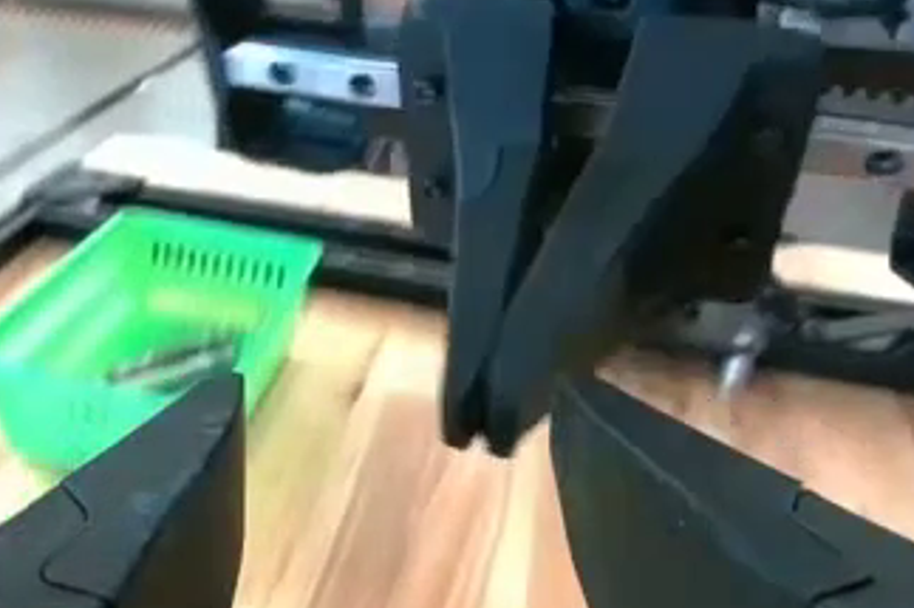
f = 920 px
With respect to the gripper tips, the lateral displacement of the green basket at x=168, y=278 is 3.9 inches left.
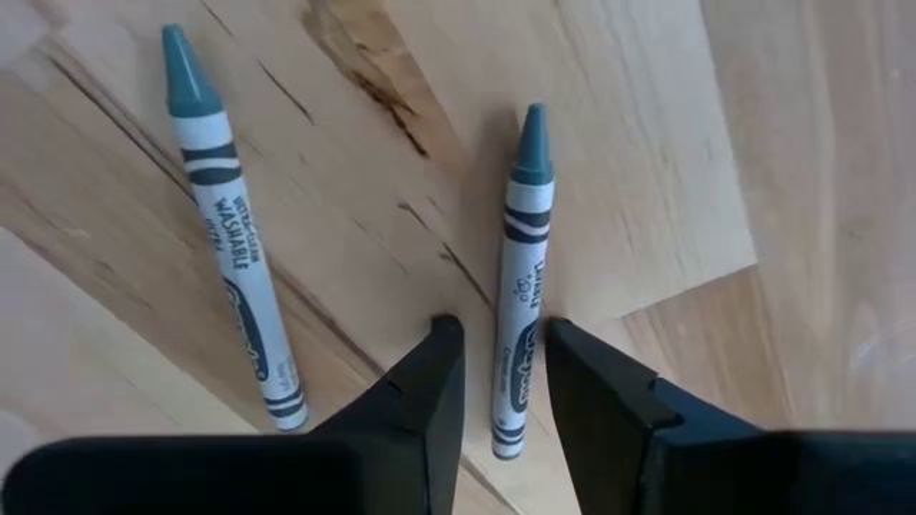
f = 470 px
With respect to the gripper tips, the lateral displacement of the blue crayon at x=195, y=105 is 2.1 inches left.
